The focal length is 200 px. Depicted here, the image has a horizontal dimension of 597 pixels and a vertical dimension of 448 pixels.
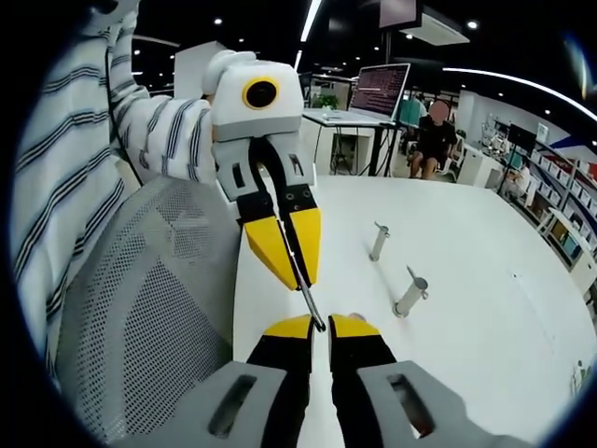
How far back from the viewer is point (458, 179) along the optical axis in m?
2.64

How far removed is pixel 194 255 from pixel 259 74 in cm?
24.7

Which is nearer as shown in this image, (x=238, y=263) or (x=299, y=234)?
(x=299, y=234)

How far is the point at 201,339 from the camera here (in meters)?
0.20

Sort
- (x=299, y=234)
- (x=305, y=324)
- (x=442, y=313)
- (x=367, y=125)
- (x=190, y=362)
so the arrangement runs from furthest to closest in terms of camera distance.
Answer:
(x=367, y=125), (x=442, y=313), (x=190, y=362), (x=299, y=234), (x=305, y=324)

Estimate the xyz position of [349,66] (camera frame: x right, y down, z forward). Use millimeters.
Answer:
(1019, -4398, 3971)

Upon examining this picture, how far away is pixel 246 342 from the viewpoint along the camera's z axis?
0.642 ft

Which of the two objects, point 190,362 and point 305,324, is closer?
point 305,324

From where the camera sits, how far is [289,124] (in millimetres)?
150

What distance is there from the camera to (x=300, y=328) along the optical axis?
93 millimetres

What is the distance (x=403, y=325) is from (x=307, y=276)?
19.0 centimetres

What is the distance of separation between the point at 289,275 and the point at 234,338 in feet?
0.51

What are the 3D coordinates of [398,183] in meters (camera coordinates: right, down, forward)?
(0.283, -0.147, 0.589)

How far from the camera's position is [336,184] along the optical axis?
539 millimetres

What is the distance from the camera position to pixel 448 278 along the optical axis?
11.11 inches

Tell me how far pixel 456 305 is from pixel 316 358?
233 mm

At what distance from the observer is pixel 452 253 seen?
13.20 inches
